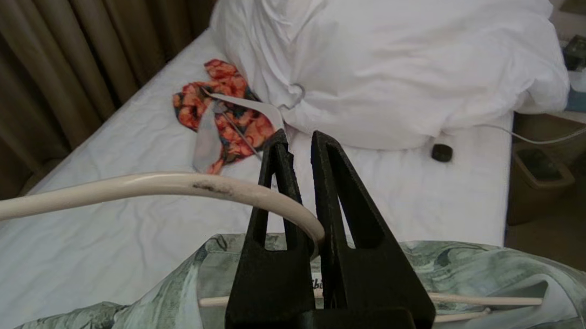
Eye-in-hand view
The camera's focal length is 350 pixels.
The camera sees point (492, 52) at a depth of 0.923 m.
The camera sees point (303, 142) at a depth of 1.039 m.
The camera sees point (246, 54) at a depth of 1.119 m.
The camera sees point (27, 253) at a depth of 0.804 m.
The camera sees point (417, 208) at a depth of 0.907 m.
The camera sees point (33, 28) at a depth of 1.314 m.
